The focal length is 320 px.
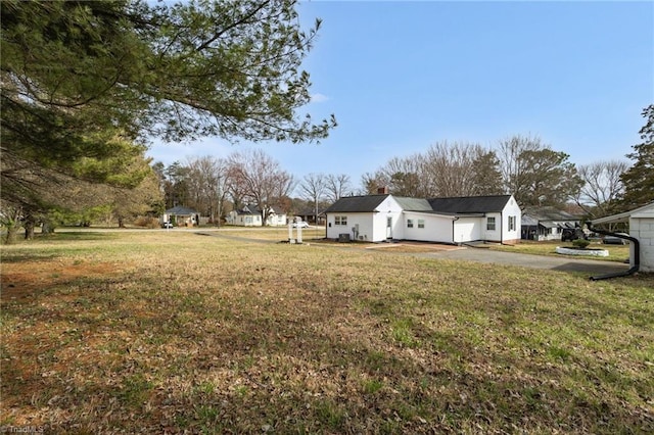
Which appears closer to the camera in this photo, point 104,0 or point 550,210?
point 104,0

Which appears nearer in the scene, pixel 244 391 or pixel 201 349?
pixel 244 391

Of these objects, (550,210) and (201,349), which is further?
(550,210)

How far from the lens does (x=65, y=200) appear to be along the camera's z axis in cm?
1121

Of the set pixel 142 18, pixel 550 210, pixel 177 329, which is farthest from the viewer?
pixel 550 210

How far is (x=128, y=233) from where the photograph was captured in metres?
29.8

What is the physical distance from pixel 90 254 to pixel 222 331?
12040mm

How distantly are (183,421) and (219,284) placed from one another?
558 cm

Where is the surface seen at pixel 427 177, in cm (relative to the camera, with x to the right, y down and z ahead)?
(1184, -475, 3822)

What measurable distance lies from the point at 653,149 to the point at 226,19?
30691 mm

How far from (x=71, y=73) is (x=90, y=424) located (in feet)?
11.5

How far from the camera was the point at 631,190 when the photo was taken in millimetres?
23641

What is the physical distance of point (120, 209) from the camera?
25281mm

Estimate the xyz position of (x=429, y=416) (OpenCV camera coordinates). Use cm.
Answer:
(92, 178, 292)

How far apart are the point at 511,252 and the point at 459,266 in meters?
7.55

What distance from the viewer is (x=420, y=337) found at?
4.78m

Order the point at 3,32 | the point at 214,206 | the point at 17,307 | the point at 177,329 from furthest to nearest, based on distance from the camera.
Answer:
1. the point at 214,206
2. the point at 17,307
3. the point at 177,329
4. the point at 3,32

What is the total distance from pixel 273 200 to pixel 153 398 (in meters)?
52.9

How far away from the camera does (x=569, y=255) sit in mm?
15719

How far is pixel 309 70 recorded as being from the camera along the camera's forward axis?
16.3 feet

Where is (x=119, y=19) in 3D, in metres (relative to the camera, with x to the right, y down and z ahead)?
(-2.55, -2.43, 3.99)

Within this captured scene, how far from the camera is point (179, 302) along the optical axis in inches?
254

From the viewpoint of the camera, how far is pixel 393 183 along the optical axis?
42000mm
